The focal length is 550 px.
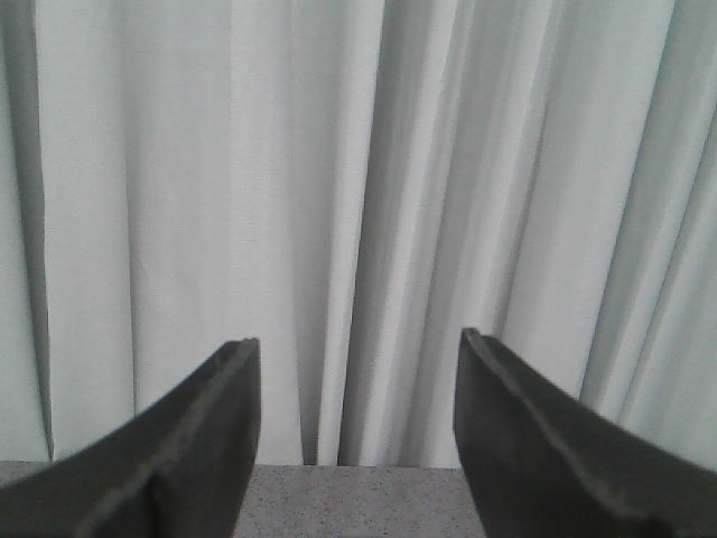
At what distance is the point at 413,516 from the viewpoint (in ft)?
1.989

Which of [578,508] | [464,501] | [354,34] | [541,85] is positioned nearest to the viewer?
[578,508]

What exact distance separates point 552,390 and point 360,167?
0.513 m

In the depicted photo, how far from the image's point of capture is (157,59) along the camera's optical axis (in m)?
0.557

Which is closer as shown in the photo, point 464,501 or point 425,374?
point 464,501

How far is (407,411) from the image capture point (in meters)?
0.734

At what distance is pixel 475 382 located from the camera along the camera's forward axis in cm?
10.6

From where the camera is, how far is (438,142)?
621 mm

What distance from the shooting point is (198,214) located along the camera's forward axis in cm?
59.2

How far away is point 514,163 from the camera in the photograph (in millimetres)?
615

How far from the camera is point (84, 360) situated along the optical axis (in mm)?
581

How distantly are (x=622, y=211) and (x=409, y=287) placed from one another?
0.264 meters

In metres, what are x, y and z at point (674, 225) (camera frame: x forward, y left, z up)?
(0.679, -0.386, 0.022)

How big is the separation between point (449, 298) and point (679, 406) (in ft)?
1.345

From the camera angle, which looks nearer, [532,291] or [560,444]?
[560,444]

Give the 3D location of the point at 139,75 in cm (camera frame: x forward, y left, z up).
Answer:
(55.2, 21.9, 16.8)

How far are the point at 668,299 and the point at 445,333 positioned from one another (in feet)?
0.946

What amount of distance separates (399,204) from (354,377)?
0.227 m

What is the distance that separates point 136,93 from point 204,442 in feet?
1.777

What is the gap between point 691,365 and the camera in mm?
792

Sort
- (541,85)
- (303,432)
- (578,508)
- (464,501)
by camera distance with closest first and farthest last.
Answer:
(578,508)
(541,85)
(464,501)
(303,432)

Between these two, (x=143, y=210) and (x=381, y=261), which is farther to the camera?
(x=381, y=261)

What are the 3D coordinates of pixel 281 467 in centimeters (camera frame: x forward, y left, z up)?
(65.6, 9.2, -26.6)
